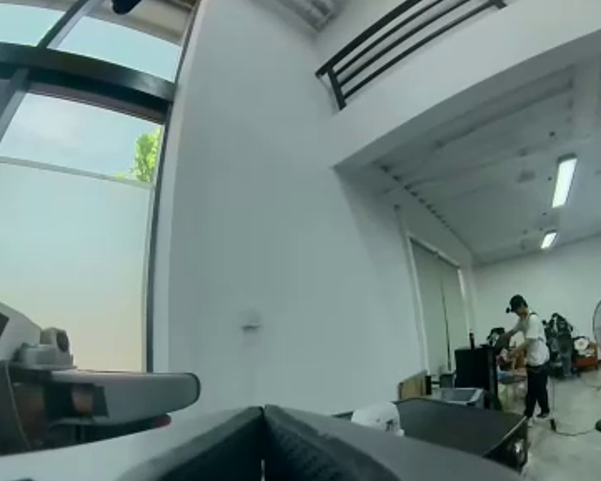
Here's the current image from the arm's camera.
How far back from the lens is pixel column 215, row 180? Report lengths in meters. 1.130 metres.
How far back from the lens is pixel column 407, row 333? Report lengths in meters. 2.108 metres.
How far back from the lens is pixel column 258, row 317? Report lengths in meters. 1.051 metres.
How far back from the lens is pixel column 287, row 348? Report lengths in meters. 1.104 metres.
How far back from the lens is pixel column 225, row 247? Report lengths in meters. 1.047 metres.
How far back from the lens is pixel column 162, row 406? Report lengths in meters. 0.121 metres.
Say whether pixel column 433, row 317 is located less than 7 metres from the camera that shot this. Yes.
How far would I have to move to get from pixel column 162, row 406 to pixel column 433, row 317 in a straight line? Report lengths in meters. 3.816 metres.
